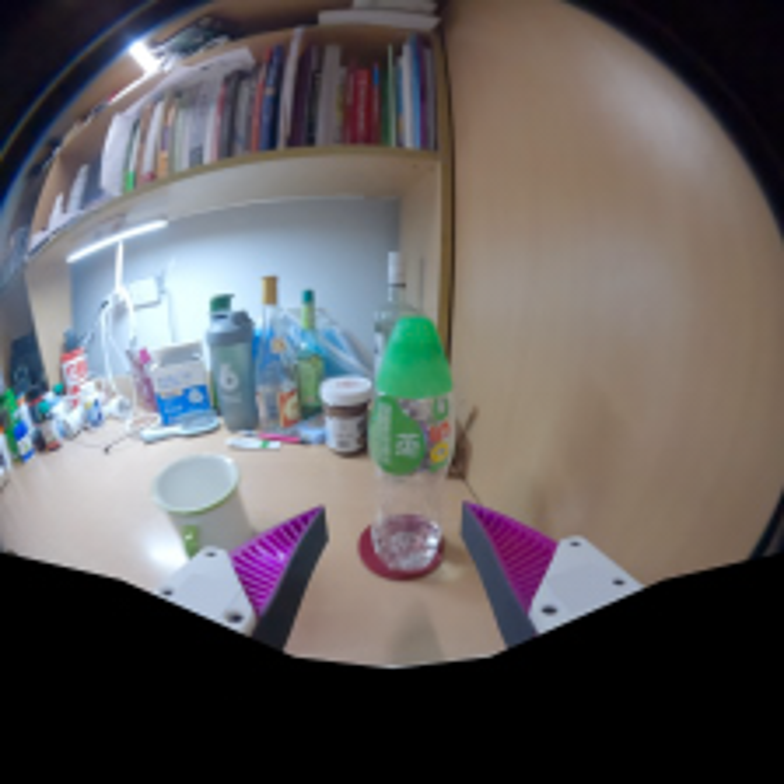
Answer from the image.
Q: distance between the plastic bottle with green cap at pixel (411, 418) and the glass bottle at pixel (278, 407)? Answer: approx 37.3 cm
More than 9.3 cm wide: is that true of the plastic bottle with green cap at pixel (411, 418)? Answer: No
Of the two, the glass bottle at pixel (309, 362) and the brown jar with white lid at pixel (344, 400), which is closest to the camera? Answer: It's the brown jar with white lid.
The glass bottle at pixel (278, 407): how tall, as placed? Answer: It's 20.5 cm tall.
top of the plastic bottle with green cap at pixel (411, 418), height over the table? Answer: It reaches 23.3 cm.
